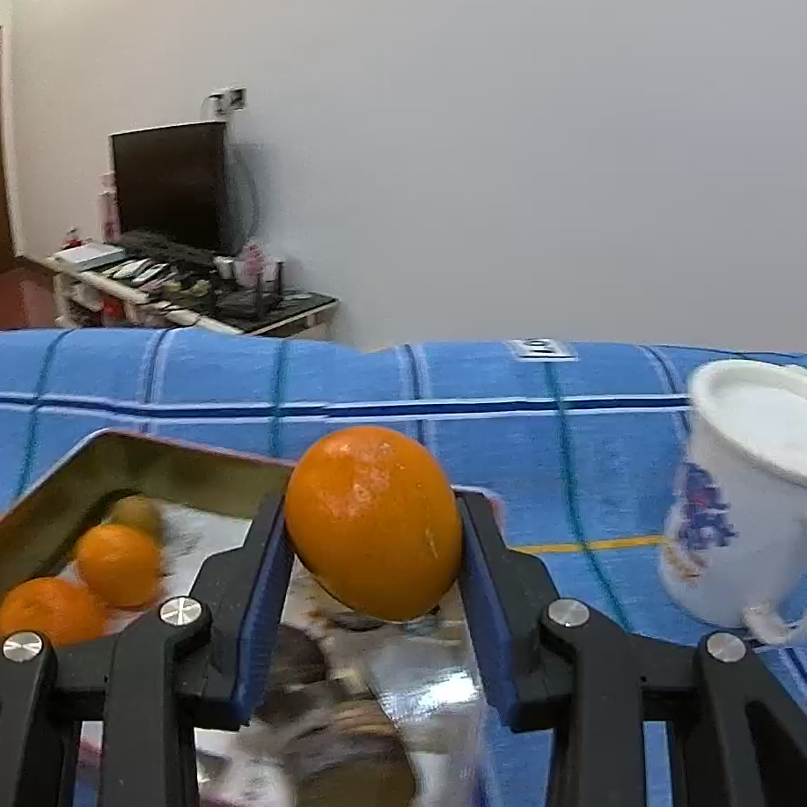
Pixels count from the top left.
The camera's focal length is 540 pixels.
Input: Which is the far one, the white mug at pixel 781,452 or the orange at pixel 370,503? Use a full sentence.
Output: Given the white mug at pixel 781,452 and the orange at pixel 370,503, the farther one from the lens is the white mug.
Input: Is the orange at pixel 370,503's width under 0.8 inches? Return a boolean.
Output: false
